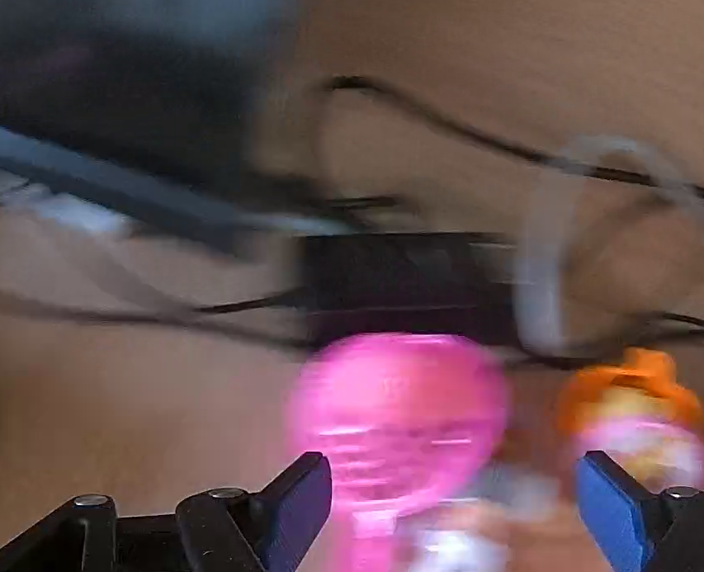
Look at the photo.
Input: Work out which of the spot at pixel (94, 446) and the spot at pixel (181, 225) is closer to the camera.
Output: The spot at pixel (181, 225) is the nearer one.
Input: What is the true 3D distance from the spot at pixel (181, 225) to the spot at pixel (148, 466)?
Output: That's roughly 0.095 m.
Input: Can you tell me which is farther away, the spot at pixel (148, 466) or the spot at pixel (178, 358)?
Output: The spot at pixel (178, 358) is more distant.
